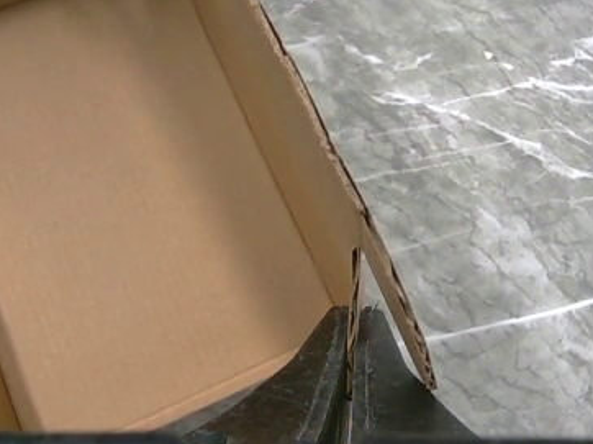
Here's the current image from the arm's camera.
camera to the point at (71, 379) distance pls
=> ~256 millimetres
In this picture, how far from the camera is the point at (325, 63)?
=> ~299 millimetres
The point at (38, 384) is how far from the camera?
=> ~255 millimetres
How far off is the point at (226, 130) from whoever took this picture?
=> ~285 millimetres
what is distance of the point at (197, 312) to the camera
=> ~263 millimetres
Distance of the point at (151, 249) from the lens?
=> ~270 millimetres
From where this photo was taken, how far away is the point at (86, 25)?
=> ~298 millimetres
